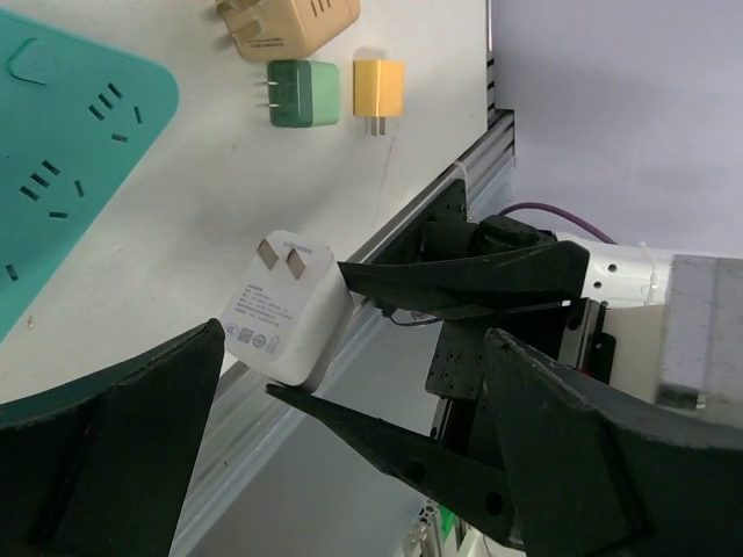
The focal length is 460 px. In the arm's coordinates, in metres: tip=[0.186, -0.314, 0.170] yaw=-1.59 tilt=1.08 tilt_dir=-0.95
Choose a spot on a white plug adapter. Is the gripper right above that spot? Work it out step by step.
White plug adapter: at (290, 310)
Where the gripper would land: (240, 300)
Gap right in the image: about 0.009 m
Gap up in the image: about -0.003 m
Image right, in the arm's axes = (cos(yaw), sin(yaw)) = (cos(-1.59), sin(-1.59)) = (-0.019, -1.000)
Image up, in the arm's axes = (-sin(yaw), cos(yaw)) = (1.000, -0.019)
Move = gap right * image right + gap up * image up = 0.009 * (-0.019, -1.000) + (-0.003) * (1.000, -0.019) = (-0.003, -0.009) m
New position = tip + move = (0.186, -0.314) + (-0.003, -0.009) = (0.183, -0.323) m
Distance to move = sqrt((-0.003)^2 + (-0.009)^2) = 0.009 m
Lined up (within 0.02 m)? 0.009 < 0.02, so yes
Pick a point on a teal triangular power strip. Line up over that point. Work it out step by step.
Teal triangular power strip: at (86, 105)
Where the gripper would land: (240, 300)
Gap right in the image: about -0.013 m
Gap up in the image: about 0.073 m
Image right, in the arm's axes = (cos(yaw), sin(yaw)) = (cos(-1.59), sin(-1.59)) = (-0.019, -1.000)
Image up, in the arm's axes = (-sin(yaw), cos(yaw)) = (1.000, -0.019)
Move = gap right * image right + gap up * image up = -0.013 * (-0.019, -1.000) + 0.073 * (1.000, -0.019) = (0.073, 0.012) m
New position = tip + move = (0.186, -0.314) + (0.073, 0.012) = (0.259, -0.302) m
Distance to move = sqrt(0.073^2 + 0.012^2) = 0.074 m
Already lined up (within 0.02 m)? 0.074 >= 0.02, so no
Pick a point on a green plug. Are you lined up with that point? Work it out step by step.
Green plug: at (303, 86)
Where the gripper would land: (240, 300)
Gap right in the image: about 0.123 m
Gap up in the image: about 0.089 m
Image right, in the arm's axes = (cos(yaw), sin(yaw)) = (cos(-1.59), sin(-1.59)) = (-0.019, -1.000)
Image up, in the arm's axes = (-sin(yaw), cos(yaw)) = (1.000, -0.019)
Move = gap right * image right + gap up * image up = 0.123 * (-0.019, -1.000) + 0.089 * (1.000, -0.019) = (0.087, -0.125) m
New position = tip + move = (0.186, -0.314) + (0.087, -0.125) = (0.273, -0.439) m
Distance to move = sqrt(0.087^2 + (-0.125)^2) = 0.152 m
Lined up (within 0.02 m)? 0.152 >= 0.02, so no
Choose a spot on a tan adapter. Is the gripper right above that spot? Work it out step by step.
Tan adapter: at (272, 29)
Where the gripper would land: (240, 300)
Gap right in the image: about 0.088 m
Gap up in the image: about 0.115 m
Image right, in the arm's axes = (cos(yaw), sin(yaw)) = (cos(-1.59), sin(-1.59)) = (-0.019, -1.000)
Image up, in the arm's axes = (-sin(yaw), cos(yaw)) = (1.000, -0.019)
Move = gap right * image right + gap up * image up = 0.088 * (-0.019, -1.000) + 0.115 * (1.000, -0.019) = (0.113, -0.090) m
New position = tip + move = (0.186, -0.314) + (0.113, -0.090) = (0.299, -0.404) m
Distance to move = sqrt(0.113^2 + (-0.090)^2) = 0.144 m
Lined up (within 0.02 m)? 0.144 >= 0.02, so no
